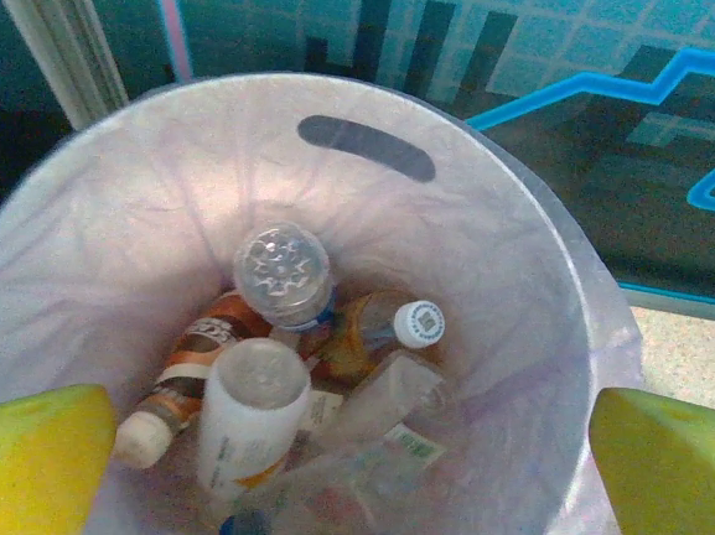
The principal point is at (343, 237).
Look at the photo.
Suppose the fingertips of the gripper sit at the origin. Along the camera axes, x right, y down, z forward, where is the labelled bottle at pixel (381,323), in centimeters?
2.6, 2.9, 25.7

